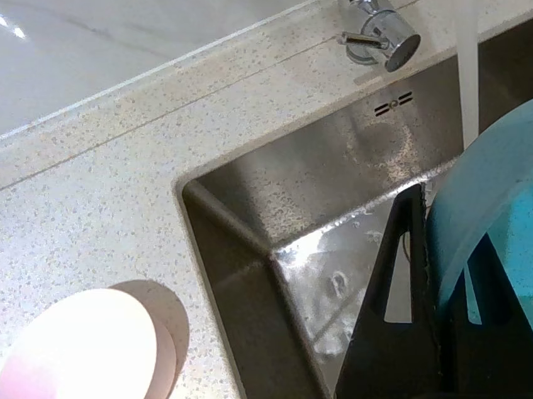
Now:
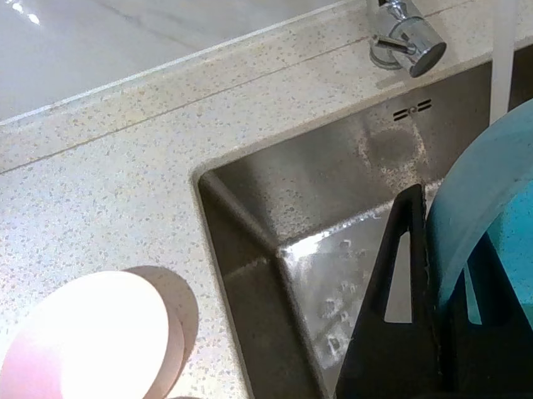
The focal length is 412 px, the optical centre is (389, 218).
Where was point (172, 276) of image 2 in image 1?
[160, 289]
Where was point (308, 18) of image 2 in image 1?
[281, 18]
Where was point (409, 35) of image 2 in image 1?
[382, 29]
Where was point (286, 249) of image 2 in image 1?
[279, 251]
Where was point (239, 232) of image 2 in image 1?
[228, 239]
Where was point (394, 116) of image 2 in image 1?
[376, 111]
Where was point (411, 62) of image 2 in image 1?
[385, 57]
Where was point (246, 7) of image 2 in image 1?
[217, 11]
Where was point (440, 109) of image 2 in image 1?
[423, 101]
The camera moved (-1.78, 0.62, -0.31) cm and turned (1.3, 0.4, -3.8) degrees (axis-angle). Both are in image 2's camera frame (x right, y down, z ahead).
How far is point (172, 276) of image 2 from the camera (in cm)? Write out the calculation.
In image 1: (160, 289)
Lens distortion: small
Without the rotation = (160, 289) rotated by (-1.3, -0.4, 3.8) degrees = (151, 283)
Disparity in x = 151 - 172 = -21 px
Pixels from centre = 151 - 389 = -238 px
Depth = (focal length * move right - pixels from centre * move ahead) / disparity = (412 * (-1.78) - (-238) * (-0.31)) / (-21) = (-733.36 - 73.78) / (-21) = -807.14 / (-21) = 38.4 cm
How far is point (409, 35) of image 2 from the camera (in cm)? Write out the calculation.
In image 1: (382, 29)
Lens distortion: small
Without the rotation = (382, 29) rotated by (-1.3, -0.4, 3.8) degrees = (391, 40)
Disparity in x = 391 - 409 = -18 px
Pixels from centre = 391 - 389 = 2 px
Depth = (focal length * move right - pixels from centre * move ahead) / disparity = (412 * (-1.78) - 2 * (-0.31)) / (-18) = (-733.36 - (-0.62)) / (-18) = -732.74 / (-18) = 40.7 cm
